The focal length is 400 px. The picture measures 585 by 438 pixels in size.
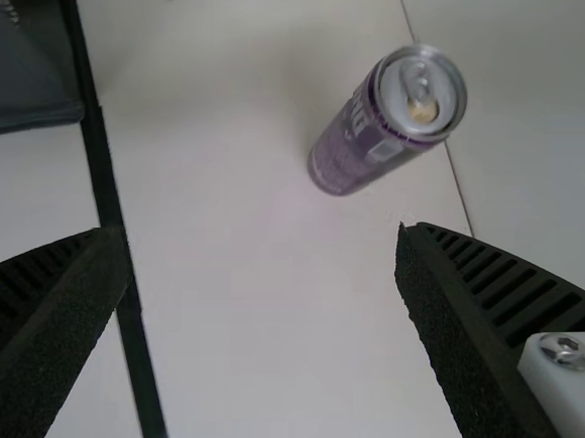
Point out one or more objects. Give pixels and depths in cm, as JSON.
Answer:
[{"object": "can", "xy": [354, 151], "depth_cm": 25.3}]

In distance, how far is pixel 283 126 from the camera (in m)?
0.35

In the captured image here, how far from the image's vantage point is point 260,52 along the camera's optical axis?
35.9 centimetres

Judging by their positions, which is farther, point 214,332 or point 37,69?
point 214,332

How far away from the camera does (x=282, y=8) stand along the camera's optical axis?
1.210ft

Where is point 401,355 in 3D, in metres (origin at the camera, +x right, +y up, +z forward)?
(0.094, -0.119, 0.344)

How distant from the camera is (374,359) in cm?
34.0

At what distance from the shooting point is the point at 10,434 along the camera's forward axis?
0.07m

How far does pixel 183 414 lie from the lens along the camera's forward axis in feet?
1.00

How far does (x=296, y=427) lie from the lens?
1.049ft

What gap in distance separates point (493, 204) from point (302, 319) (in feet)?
0.71

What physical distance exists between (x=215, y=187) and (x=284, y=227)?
68 millimetres

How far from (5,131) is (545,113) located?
1.641 feet

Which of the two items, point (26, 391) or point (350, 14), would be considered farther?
point (350, 14)

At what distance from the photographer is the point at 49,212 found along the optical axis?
307 millimetres

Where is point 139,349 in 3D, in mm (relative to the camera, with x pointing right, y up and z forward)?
(-119, -102, 307)

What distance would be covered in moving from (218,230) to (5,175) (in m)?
0.17

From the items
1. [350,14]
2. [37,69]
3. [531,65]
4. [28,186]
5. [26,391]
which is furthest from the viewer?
[531,65]
